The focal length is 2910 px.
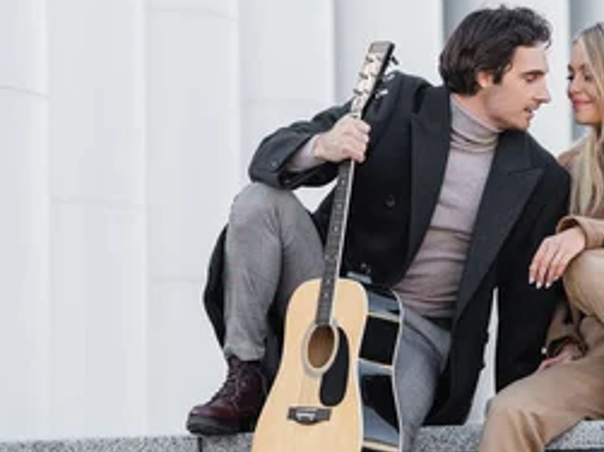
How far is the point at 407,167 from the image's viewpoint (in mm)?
9538

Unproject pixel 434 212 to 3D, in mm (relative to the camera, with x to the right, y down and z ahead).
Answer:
(434, -43, 9538)

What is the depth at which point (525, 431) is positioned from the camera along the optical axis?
354 inches

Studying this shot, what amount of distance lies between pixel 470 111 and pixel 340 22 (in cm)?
1598

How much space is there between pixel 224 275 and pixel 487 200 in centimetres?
89

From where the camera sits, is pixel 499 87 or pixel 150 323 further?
pixel 150 323

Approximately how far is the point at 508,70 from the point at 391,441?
1398 millimetres

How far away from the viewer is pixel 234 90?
21797 millimetres

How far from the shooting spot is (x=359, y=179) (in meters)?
9.51

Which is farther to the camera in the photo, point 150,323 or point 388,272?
point 150,323

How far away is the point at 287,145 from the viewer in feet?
30.8

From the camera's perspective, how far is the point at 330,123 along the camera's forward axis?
9.59 m

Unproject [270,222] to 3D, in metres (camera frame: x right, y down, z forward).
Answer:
(-0.10, -0.01, 9.42)

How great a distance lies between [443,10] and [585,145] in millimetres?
18695

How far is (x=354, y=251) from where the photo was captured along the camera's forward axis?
9508 millimetres

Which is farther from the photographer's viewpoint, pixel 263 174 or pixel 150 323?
pixel 150 323

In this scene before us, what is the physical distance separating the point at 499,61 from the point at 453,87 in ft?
0.69

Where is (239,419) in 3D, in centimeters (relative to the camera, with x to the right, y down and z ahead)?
(-20, 62, 933)

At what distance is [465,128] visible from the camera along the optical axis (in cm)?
965

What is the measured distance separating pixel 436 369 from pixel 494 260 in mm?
400

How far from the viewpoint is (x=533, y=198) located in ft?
31.3
